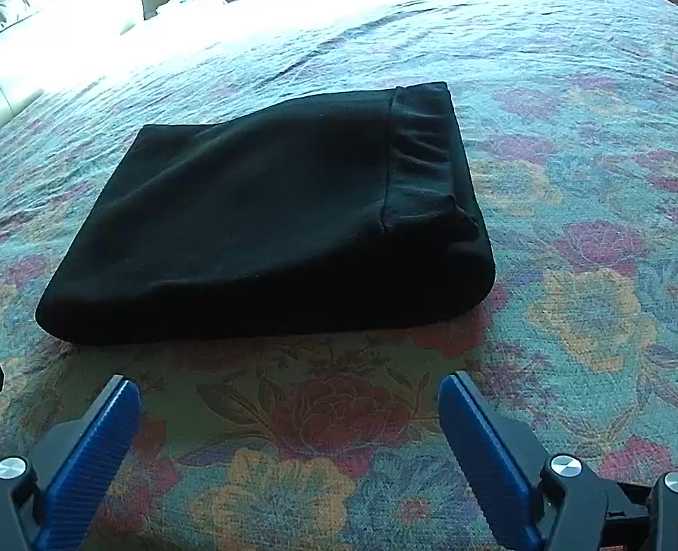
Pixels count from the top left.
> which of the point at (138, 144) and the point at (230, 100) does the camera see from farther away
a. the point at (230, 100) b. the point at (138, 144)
a
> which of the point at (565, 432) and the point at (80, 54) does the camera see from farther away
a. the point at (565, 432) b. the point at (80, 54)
b
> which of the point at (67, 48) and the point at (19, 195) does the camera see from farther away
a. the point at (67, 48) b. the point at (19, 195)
a
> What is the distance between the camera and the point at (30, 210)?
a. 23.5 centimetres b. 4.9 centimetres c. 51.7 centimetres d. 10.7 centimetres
c
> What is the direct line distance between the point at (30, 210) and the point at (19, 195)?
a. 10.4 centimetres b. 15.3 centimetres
a
